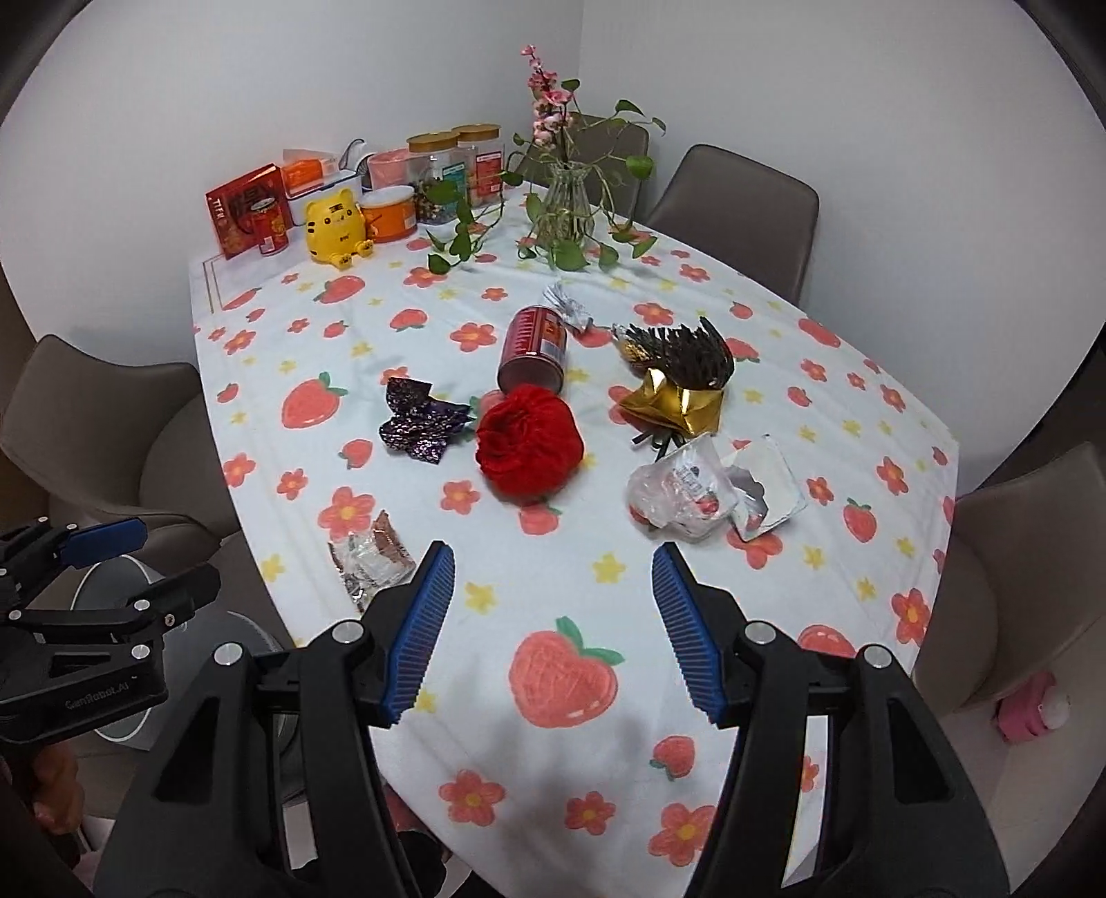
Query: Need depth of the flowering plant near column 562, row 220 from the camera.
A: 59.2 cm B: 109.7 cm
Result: A
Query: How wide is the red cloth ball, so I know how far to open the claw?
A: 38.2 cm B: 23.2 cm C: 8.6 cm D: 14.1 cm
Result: C
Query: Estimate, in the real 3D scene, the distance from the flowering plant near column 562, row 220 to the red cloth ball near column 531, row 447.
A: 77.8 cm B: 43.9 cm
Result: B
